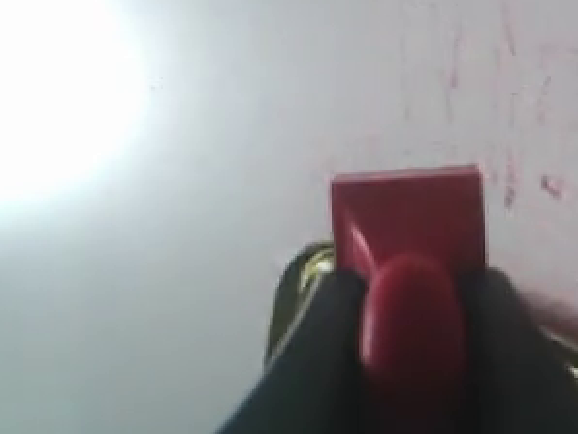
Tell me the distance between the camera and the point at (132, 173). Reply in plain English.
Looking through the camera, the point at (132, 173) is about 37.0 centimetres away.

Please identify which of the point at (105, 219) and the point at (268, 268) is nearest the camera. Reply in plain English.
Between the point at (105, 219) and the point at (268, 268), the one that comes first in depth is the point at (268, 268).

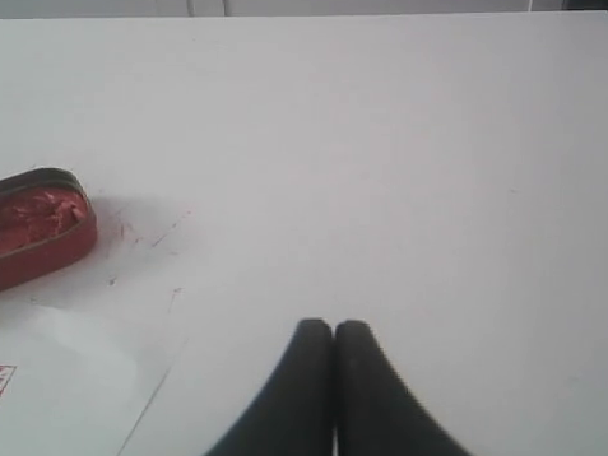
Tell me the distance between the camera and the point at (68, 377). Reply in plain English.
Looking through the camera, the point at (68, 377) is about 31.2 centimetres away.

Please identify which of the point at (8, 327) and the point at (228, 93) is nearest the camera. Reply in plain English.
Between the point at (8, 327) and the point at (228, 93), the one that comes first in depth is the point at (8, 327).

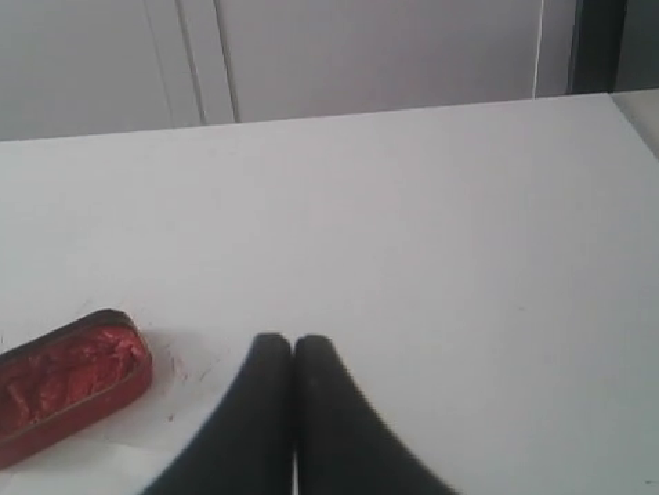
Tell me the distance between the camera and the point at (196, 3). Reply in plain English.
Looking through the camera, the point at (196, 3) is about 81.4 centimetres away.

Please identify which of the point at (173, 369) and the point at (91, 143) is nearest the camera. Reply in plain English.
Between the point at (173, 369) and the point at (91, 143), the one that comes first in depth is the point at (173, 369).

